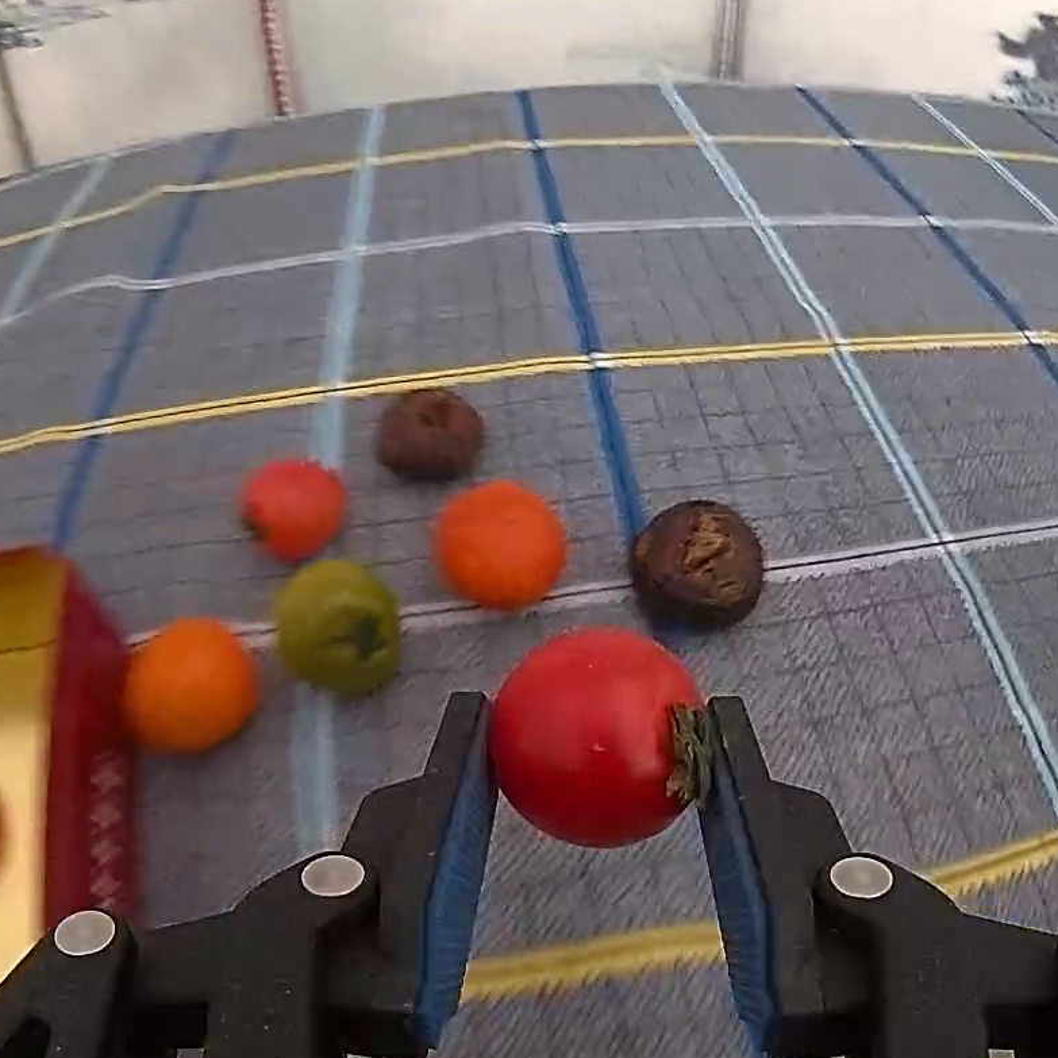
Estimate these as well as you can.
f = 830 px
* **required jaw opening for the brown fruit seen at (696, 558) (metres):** 0.039
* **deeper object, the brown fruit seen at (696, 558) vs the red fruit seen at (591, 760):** brown fruit
